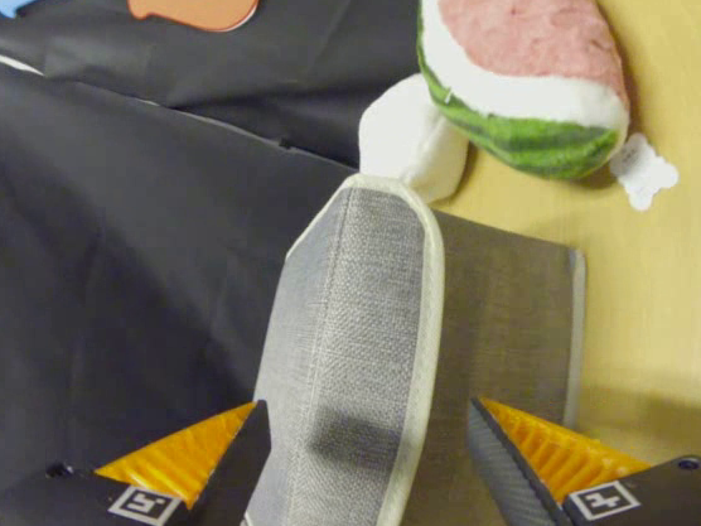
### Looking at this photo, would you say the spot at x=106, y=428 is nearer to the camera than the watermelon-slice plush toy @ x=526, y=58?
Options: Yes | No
No

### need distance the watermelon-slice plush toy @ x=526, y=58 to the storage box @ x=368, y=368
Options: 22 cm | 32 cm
22 cm

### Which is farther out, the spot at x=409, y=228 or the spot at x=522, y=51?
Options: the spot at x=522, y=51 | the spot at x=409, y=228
the spot at x=522, y=51

